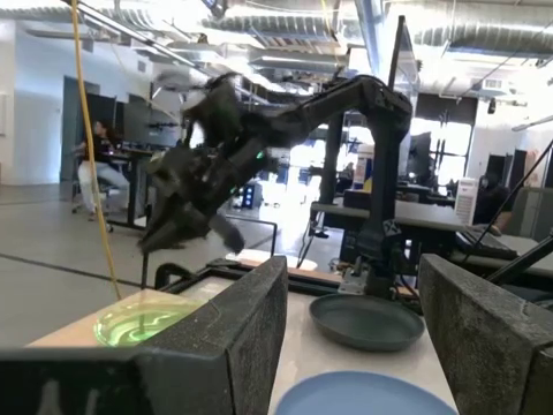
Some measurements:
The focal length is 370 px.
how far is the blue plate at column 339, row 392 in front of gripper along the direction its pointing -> approx. 9.3 inches
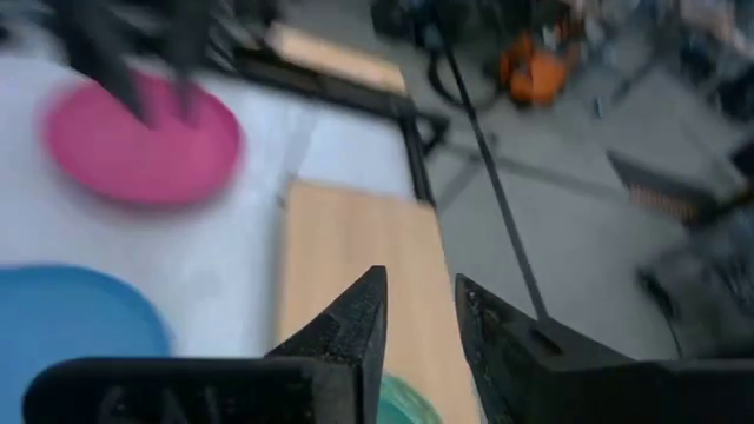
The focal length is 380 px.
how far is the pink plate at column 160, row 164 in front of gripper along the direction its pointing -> approx. 12.2 inches
